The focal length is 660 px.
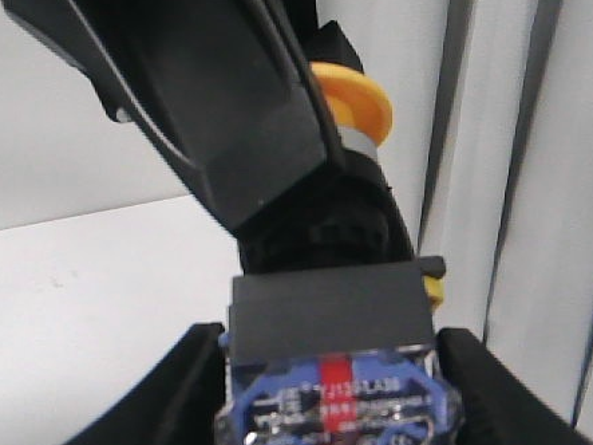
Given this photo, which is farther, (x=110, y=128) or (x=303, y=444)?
(x=110, y=128)

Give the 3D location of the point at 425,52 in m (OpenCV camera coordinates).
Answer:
(0.138, -0.182, 0.702)

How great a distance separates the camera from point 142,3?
13.7 cm

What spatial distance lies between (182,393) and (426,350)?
3.6 cm

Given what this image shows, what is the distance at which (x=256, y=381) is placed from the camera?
97 millimetres

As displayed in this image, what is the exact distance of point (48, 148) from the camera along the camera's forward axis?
92.9 centimetres

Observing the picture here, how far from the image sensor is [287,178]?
12.0 centimetres

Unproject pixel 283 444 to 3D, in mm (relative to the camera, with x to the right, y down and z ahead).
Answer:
(-2, 31, 94)

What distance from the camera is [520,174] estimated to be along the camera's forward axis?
2.171ft

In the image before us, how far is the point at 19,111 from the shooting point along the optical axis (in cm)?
88.3

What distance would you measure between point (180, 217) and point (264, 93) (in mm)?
927

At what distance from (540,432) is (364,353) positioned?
2.8cm

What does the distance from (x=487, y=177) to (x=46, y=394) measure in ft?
1.600

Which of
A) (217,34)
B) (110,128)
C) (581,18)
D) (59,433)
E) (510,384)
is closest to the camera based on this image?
(510,384)

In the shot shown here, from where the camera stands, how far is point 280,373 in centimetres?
9.7

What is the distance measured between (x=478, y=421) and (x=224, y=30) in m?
0.087

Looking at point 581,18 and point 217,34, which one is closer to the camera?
point 217,34

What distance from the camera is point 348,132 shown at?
13.8 centimetres

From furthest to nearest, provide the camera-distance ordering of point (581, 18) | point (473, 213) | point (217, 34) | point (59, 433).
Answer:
point (473, 213)
point (59, 433)
point (581, 18)
point (217, 34)

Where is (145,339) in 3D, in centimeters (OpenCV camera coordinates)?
(-16.9, 13.1, 75.4)

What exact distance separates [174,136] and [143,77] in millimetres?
15

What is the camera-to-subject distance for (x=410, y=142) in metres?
0.749

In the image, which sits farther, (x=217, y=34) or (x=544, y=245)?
(x=544, y=245)
